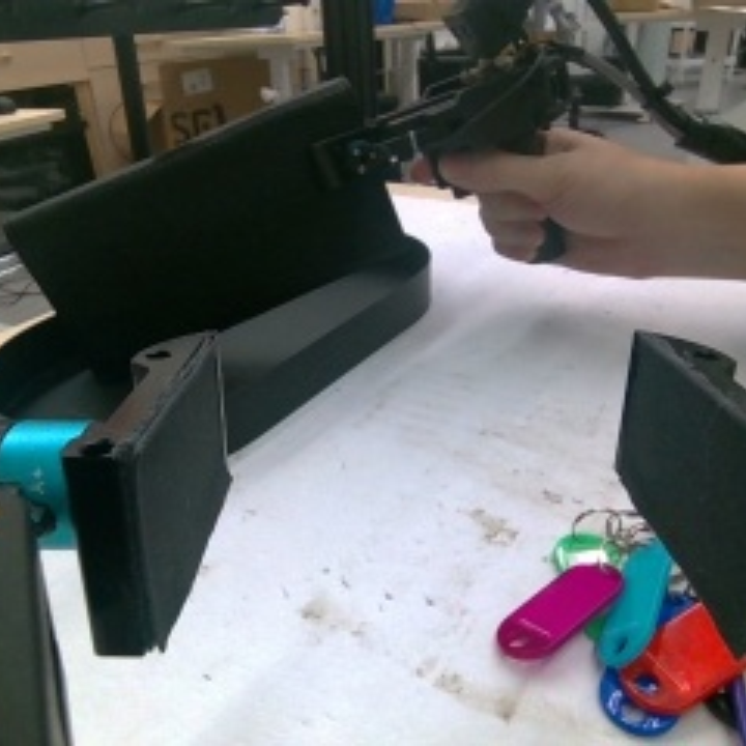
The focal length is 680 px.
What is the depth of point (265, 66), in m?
2.565
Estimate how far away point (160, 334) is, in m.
0.380
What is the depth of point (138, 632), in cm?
7.6
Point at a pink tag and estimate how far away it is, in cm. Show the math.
Position in the image: (576, 598)
Opposite edges: (541, 588), (575, 629)
Apparent span = √((575 − 541)² + (629 − 588)²) = 53 px
Real span ≈ 1.7 cm
Distance = focal length × real span / apparent span = 680 × 1.7 / 53 = 21.8 cm
